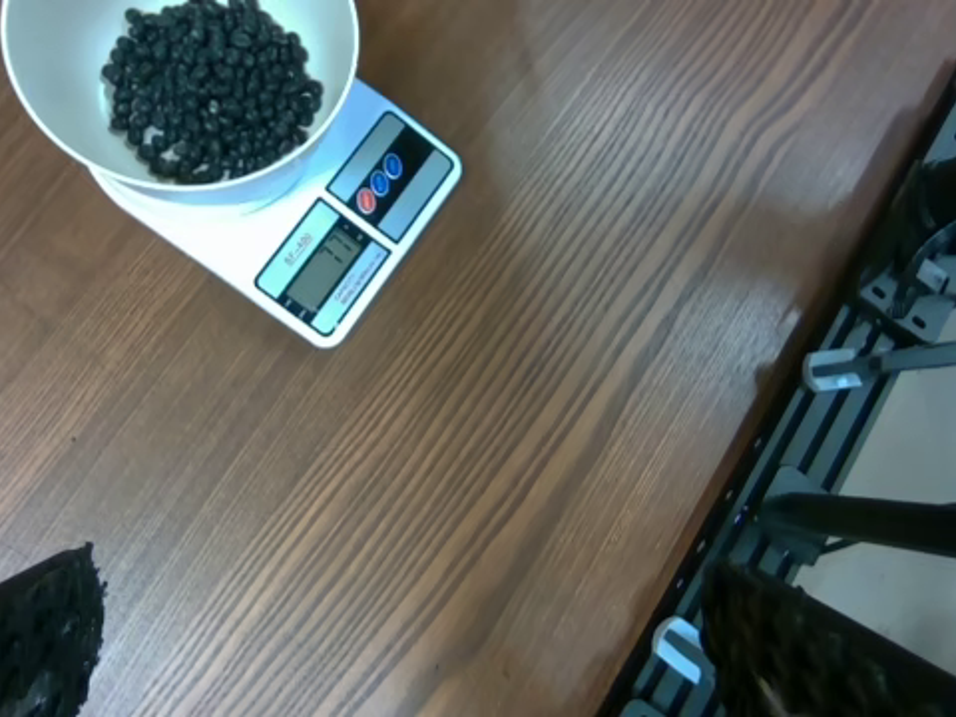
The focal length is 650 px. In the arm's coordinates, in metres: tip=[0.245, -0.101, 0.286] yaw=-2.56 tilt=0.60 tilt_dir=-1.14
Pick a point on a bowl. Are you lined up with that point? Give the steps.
Bowl: pixel (36, 100)
Where the gripper would land if it went straight down: (361, 485)
Offset right in the picture ≈ -0.158 m
Offset up in the picture ≈ 0.180 m
Picture right, in the arm's axes = (cos(yaw), sin(yaw)) = (cos(-2.56), sin(-2.56)) = (-0.836, -0.549)
Picture up, in the arm's axes = (-sin(yaw), cos(yaw)) = (0.549, -0.836)
Move = offset right · picture right + offset up · picture up = -0.158 · (-0.836, -0.549) + 0.180 · (0.549, -0.836) = (0.231, -0.064) m
Goal = tip + move = (0.245, -0.101) + (0.231, -0.064) = (0.476, -0.165) m
Distance to move = √(0.231² + (-0.064)²) = 0.240 m
Lined up (within 0.02 m)? 0.240 ≥ 0.02, so no
